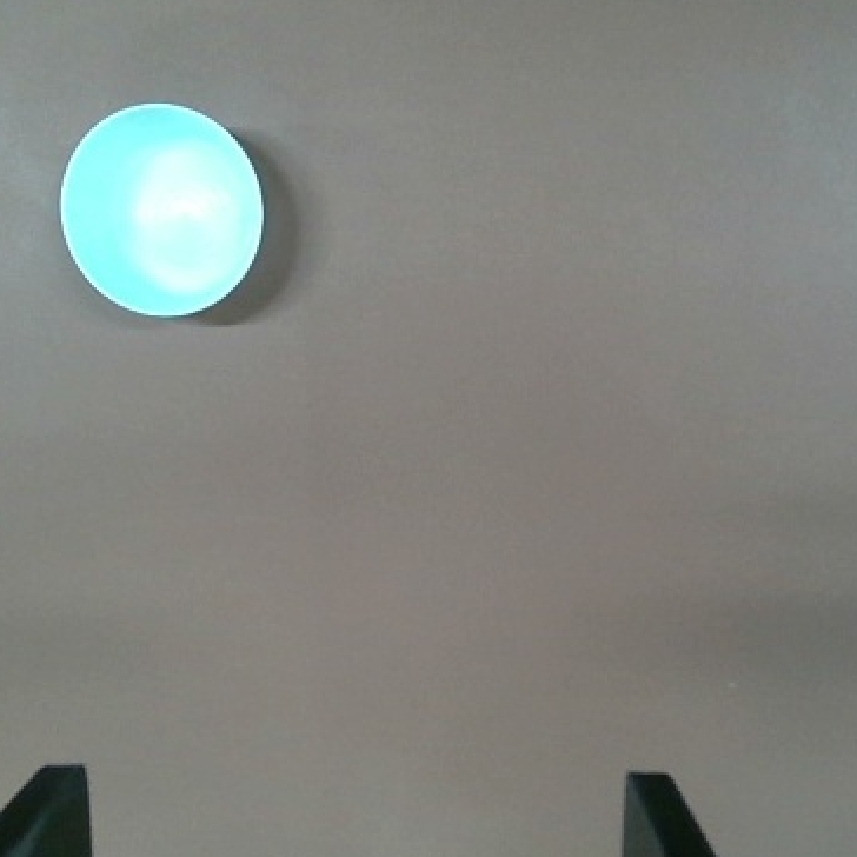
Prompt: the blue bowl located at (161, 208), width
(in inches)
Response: I'd put it at 4.7 in.

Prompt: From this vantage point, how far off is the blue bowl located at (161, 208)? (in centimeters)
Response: Its depth is about 56.5 cm.

